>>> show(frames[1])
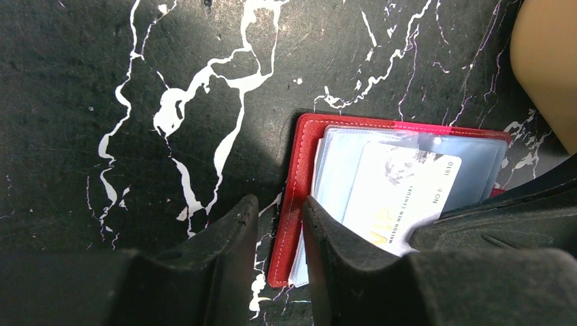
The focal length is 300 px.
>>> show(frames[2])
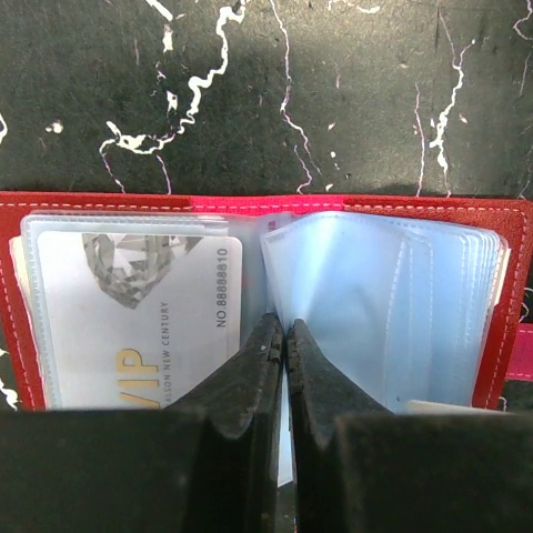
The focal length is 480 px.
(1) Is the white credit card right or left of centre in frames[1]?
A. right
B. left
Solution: A. right
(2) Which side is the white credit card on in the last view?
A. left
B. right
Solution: A. left
